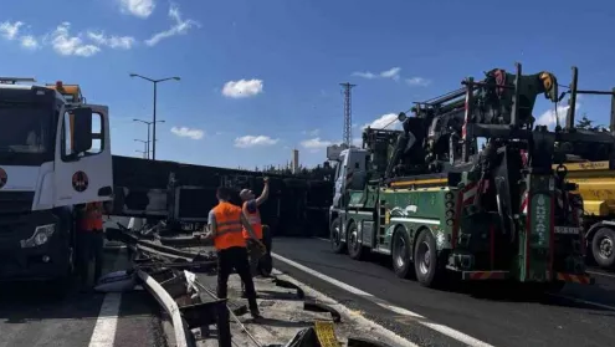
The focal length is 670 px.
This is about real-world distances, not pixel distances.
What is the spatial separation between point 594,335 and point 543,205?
9.23ft

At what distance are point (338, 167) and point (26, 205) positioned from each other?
11.9m

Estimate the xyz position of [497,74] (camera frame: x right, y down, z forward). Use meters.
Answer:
(3.45, -1.81, 12.36)

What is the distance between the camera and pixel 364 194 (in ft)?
53.9

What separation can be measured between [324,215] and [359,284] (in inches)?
532

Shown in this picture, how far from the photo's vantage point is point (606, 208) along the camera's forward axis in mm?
16000

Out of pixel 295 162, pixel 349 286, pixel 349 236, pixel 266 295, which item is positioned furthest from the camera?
pixel 295 162

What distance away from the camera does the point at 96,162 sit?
10.3 meters

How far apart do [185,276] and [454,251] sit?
14.6 feet

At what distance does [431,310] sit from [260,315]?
2671 mm

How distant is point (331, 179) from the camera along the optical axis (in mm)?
23821

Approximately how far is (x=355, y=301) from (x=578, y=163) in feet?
29.7

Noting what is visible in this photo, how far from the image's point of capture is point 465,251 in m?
11.0

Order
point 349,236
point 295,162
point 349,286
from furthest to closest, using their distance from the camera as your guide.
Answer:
point 295,162 > point 349,236 > point 349,286

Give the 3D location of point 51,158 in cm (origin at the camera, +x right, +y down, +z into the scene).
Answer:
(-346, -20, 883)

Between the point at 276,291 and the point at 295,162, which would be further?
the point at 295,162

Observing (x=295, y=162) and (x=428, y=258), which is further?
(x=295, y=162)

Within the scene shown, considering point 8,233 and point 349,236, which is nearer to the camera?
point 8,233

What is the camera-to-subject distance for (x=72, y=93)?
1092cm

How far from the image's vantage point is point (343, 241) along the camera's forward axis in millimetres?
18102

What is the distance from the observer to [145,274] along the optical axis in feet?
31.5

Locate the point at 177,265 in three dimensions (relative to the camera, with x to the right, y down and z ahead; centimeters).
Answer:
(-240, 169, 1219)

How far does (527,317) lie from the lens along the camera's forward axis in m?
9.33
